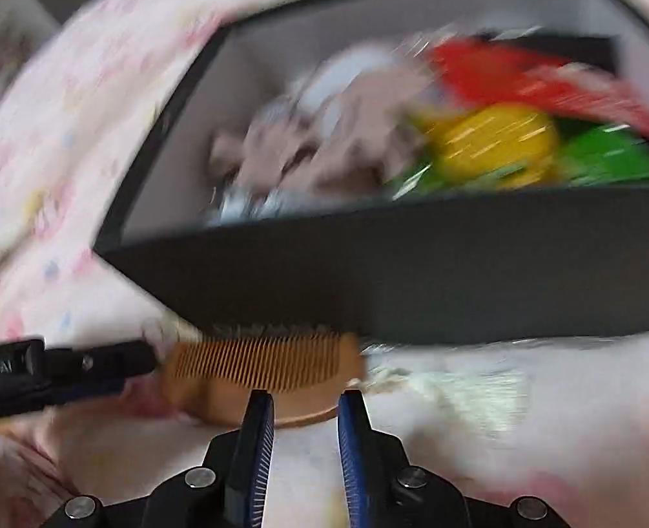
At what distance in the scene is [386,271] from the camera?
13.6cm

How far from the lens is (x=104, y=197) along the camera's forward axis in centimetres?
37.0

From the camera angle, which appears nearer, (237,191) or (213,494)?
(213,494)

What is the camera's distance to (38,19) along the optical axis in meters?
1.801

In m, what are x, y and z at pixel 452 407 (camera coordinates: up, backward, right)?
(-0.063, -0.163, 0.058)

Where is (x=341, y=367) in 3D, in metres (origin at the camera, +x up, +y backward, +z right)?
(-0.047, -0.179, 0.008)

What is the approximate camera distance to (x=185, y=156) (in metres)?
0.224

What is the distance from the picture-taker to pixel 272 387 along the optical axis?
18.3 cm

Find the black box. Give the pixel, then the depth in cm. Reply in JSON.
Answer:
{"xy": [440, 270], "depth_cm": 13.2}

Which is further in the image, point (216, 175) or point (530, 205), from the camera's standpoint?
point (216, 175)

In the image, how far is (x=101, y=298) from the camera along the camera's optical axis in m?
0.273

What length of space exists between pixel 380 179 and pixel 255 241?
5.9 cm

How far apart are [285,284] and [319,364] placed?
0.050 m

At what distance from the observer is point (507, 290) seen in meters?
0.136

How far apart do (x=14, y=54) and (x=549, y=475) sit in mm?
2825

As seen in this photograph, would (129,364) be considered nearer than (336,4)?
Yes

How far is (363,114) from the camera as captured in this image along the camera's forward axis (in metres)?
0.207

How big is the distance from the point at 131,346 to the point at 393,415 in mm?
128
